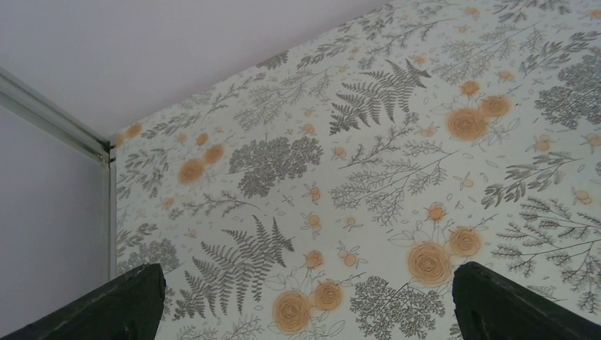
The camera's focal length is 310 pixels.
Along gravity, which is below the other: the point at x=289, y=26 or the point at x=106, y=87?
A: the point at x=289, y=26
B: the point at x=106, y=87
A
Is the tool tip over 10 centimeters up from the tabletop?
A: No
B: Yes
B
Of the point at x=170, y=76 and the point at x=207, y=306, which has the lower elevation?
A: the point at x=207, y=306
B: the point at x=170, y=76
A
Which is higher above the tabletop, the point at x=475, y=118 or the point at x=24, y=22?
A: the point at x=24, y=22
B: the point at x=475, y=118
A
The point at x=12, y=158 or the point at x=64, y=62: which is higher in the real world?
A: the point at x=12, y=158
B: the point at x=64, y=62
B
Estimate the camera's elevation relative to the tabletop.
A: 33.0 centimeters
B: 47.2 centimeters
A
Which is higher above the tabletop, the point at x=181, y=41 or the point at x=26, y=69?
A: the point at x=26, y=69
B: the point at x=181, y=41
A
